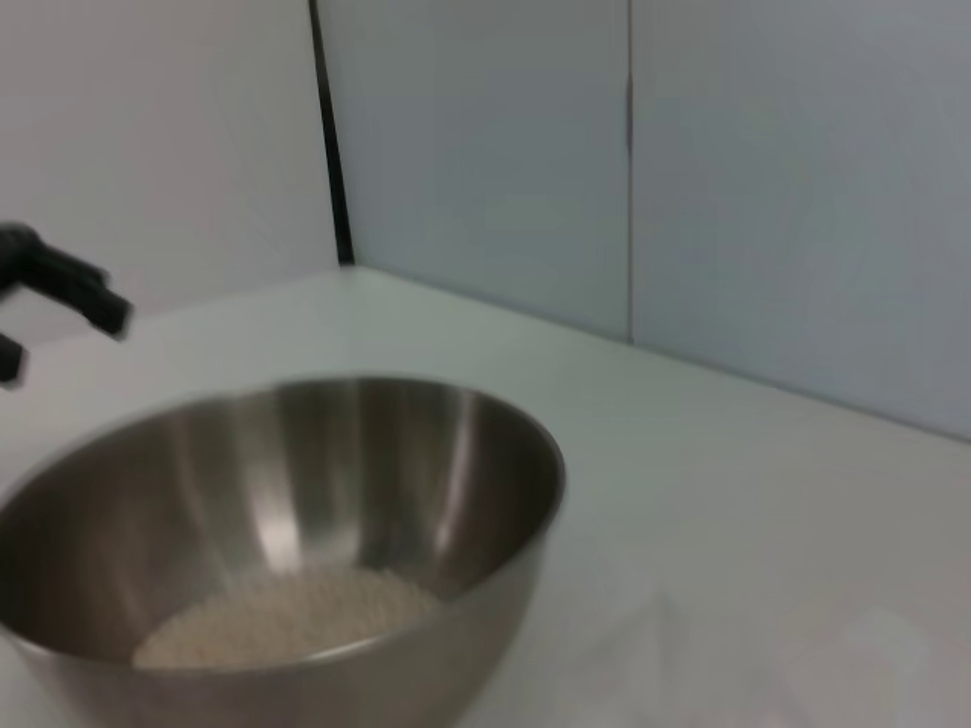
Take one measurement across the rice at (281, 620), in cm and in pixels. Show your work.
Physical size ≈ 12.5 cm
Edge pixels: (136, 649), (427, 591)
Size in pixels = √((427 − 136)² + (649 − 591)²) = 297 px
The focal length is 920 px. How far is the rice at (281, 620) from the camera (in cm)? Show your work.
Distance from the camera = focal length × physical size ÷ size in pixels = 920 × 12.5 ÷ 297 = 38.7 cm
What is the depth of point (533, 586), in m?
0.34
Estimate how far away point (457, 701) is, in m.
0.33
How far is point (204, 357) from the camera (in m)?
0.75
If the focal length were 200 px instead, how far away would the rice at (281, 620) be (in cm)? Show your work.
Distance from the camera = focal length × physical size ÷ size in pixels = 200 × 12.5 ÷ 297 = 8.4 cm
